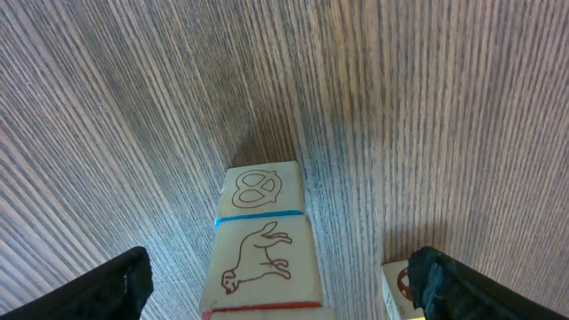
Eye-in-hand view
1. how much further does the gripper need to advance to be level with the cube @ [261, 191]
0.6in.
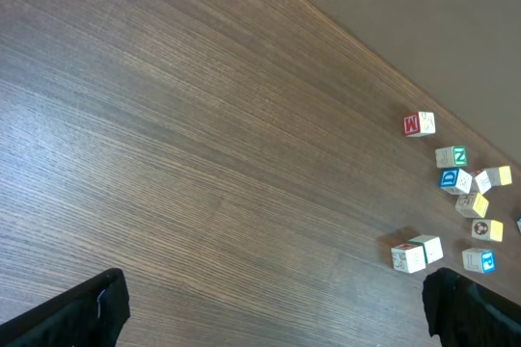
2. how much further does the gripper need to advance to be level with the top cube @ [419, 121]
13.9in.
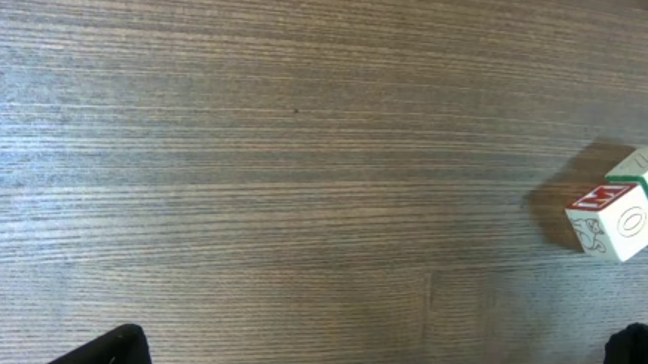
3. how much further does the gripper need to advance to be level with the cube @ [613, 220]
5.4in.
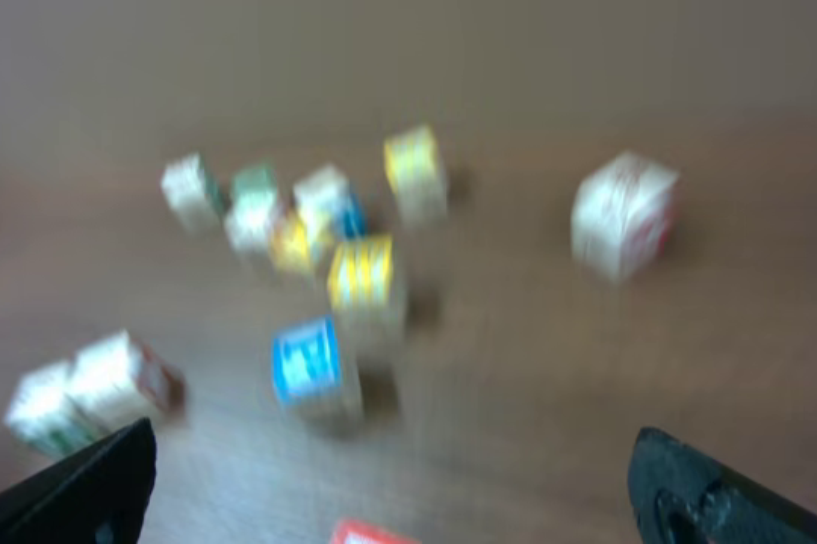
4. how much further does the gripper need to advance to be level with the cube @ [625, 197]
5.4in.
